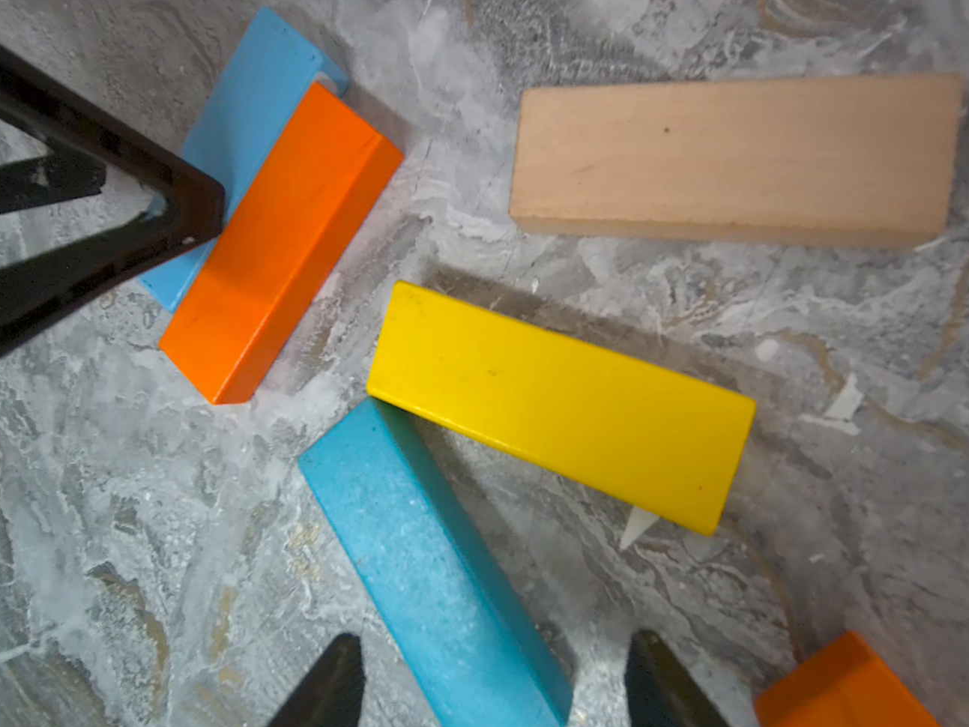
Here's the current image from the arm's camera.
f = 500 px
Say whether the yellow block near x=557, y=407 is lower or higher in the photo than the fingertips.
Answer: The yellow block near x=557, y=407 is higher in the photo.
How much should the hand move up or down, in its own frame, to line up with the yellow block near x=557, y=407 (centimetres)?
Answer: Move the gripper 2.8 cm up.
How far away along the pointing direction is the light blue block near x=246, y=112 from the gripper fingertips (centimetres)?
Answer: I'd say 10.2 cm.
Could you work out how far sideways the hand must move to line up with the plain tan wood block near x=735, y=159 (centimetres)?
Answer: My estimate is 5.1 cm right.
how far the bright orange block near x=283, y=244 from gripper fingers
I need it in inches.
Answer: 4.6 in.
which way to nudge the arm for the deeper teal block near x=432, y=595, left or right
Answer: Hmm, left.
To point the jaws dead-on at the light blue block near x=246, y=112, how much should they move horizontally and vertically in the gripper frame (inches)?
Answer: You'd move 3.0 in left and 3.4 in up.
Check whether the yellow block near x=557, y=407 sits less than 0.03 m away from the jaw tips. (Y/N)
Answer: N
